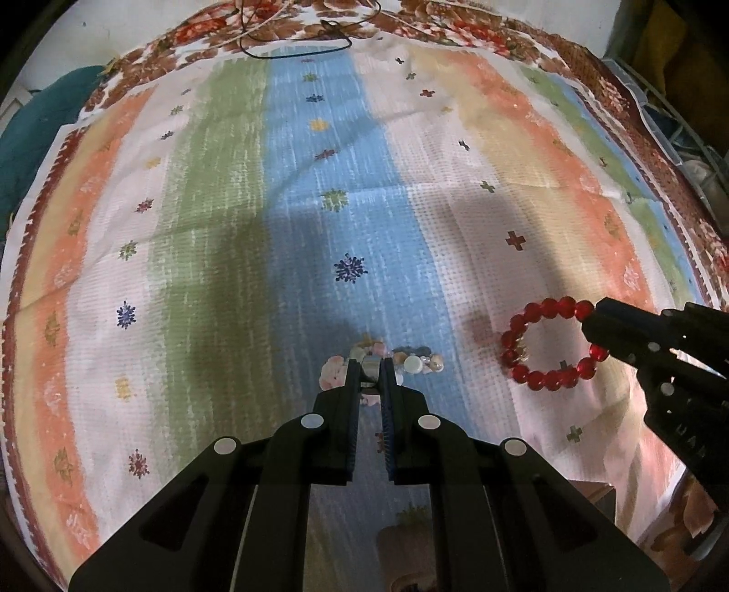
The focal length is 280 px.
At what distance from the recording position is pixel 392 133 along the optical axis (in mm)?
241

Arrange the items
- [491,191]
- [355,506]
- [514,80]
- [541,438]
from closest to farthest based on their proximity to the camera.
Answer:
[355,506], [541,438], [491,191], [514,80]

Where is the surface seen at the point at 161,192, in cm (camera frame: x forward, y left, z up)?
(20.1, 20.1, 10.5)

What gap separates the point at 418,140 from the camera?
24.0 cm

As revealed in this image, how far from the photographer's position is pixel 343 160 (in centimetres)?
22.3

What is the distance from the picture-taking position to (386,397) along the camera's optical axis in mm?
93

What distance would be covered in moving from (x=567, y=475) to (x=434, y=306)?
7.08 inches

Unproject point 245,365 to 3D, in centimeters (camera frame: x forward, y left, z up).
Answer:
(16.2, 7.8, -4.1)

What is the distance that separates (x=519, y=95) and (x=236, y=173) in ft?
1.513

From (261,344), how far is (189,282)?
0.077 m

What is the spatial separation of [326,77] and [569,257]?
35.9 centimetres

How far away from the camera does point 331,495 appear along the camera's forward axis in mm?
138

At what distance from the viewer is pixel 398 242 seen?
0.658ft

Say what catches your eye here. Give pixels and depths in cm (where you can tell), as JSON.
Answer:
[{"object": "shell bracelet", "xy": [412, 363]}, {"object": "striped cloth", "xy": [218, 237], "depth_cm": 19.1}, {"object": "thin black cord", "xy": [296, 56]}]

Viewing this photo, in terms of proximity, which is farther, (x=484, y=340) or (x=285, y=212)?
(x=285, y=212)

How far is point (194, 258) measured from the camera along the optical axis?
183 millimetres

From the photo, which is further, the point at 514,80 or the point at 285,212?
the point at 514,80

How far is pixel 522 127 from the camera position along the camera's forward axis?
11.24 inches
